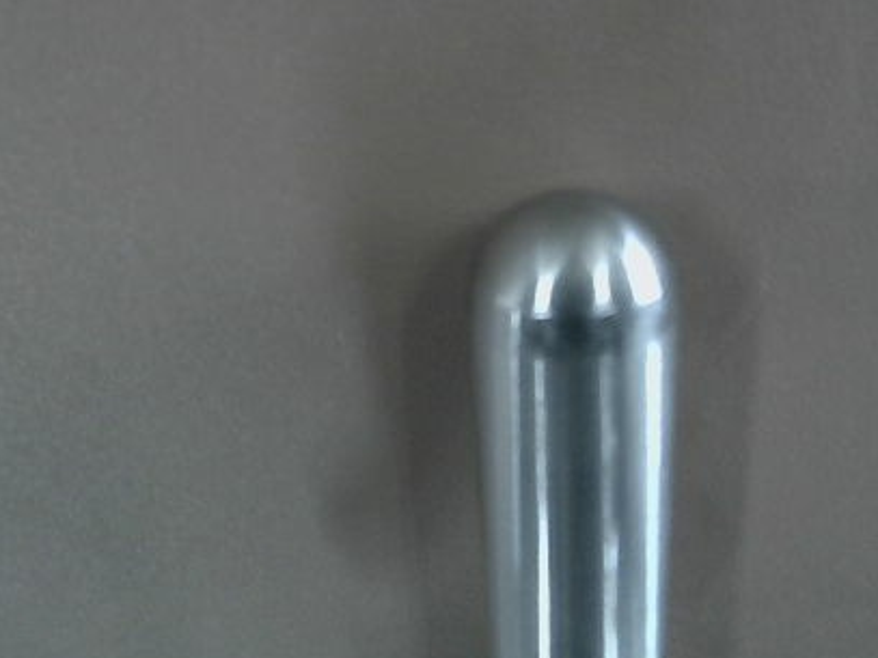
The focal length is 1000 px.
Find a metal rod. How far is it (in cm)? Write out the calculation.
Pixel: (574, 281)
Opposite edges: (482, 449), (669, 449)
Apparent span = 669 - 482 = 187 px
Actual span: about 2.5 cm
Depth = focal length * actual span / apparent span = 1000 * 2.5 / 187 = 13.4 cm
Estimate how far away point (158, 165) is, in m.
0.122
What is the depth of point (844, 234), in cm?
12.9
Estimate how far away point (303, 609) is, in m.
0.159
